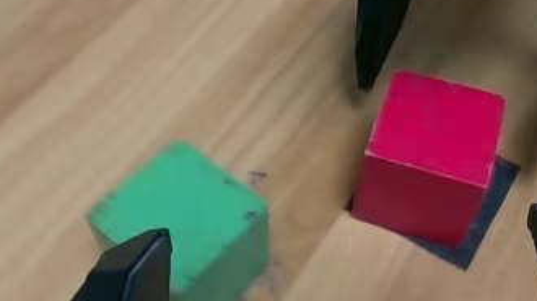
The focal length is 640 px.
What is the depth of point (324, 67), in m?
0.280
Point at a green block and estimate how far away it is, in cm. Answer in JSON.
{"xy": [217, 218], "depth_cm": 19.2}
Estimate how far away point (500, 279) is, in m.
0.228
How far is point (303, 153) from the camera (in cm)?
25.7
